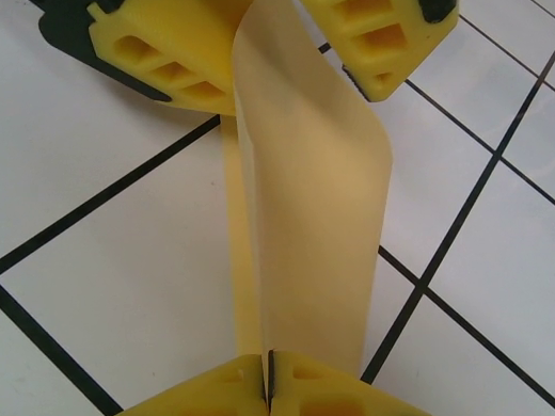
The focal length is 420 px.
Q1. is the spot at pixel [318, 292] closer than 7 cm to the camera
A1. No

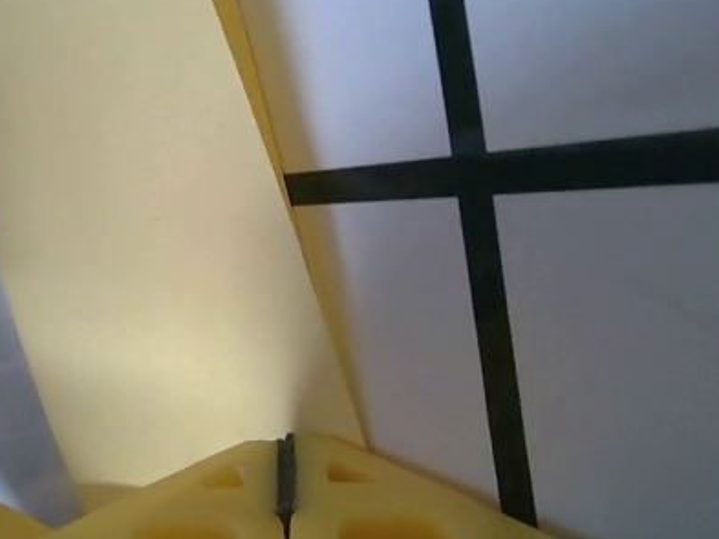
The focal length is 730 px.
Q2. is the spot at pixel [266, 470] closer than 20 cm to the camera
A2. Yes

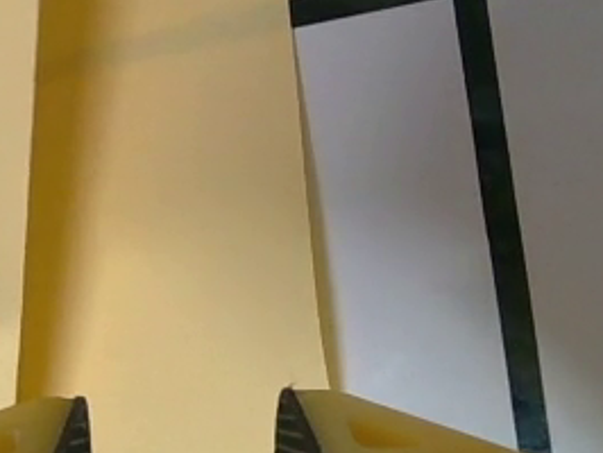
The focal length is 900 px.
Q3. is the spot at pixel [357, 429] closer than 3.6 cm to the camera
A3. No

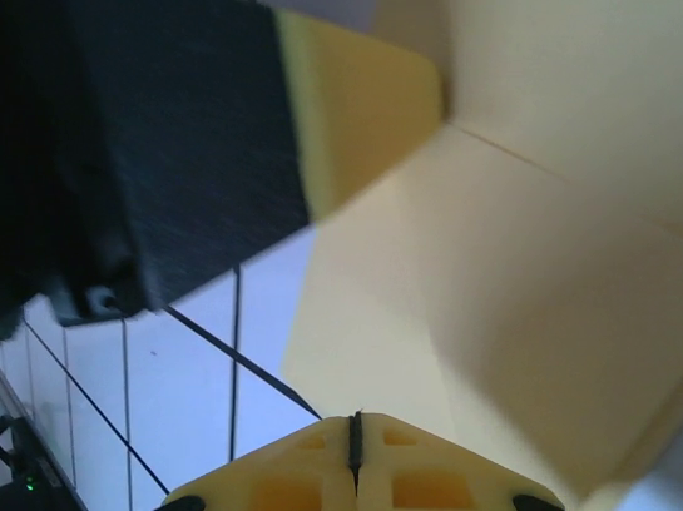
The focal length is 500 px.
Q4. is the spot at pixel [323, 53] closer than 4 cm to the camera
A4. No

